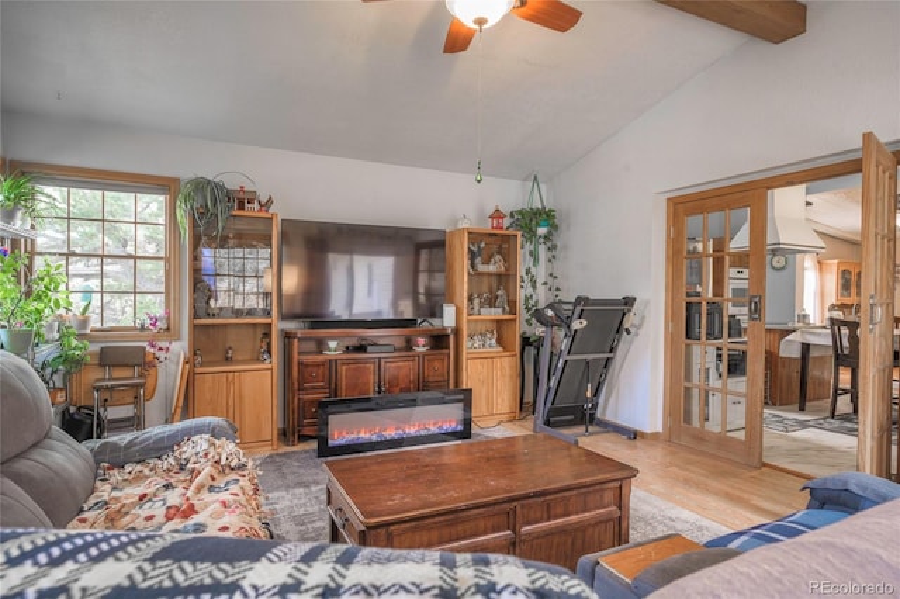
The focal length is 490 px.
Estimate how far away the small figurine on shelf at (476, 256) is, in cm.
504.7
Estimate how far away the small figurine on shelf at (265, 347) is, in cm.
418.2
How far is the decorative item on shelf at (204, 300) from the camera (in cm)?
398.0
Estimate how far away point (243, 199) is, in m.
4.047
